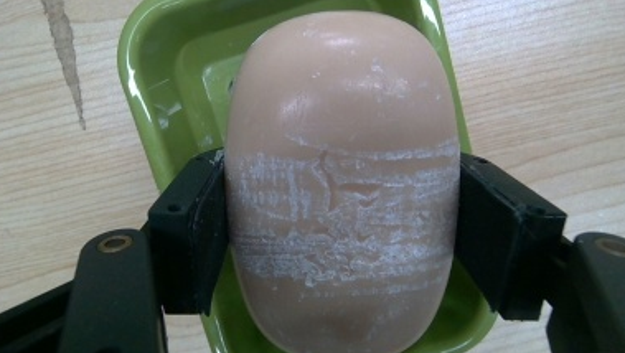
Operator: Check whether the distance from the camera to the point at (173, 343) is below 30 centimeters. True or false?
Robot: true
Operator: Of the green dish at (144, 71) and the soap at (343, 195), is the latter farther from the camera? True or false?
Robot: false
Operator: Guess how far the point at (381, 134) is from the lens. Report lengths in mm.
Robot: 69
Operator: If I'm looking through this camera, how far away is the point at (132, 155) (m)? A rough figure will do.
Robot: 0.14
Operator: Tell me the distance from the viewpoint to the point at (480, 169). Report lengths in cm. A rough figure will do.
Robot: 8
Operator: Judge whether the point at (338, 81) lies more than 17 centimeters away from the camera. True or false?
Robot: false
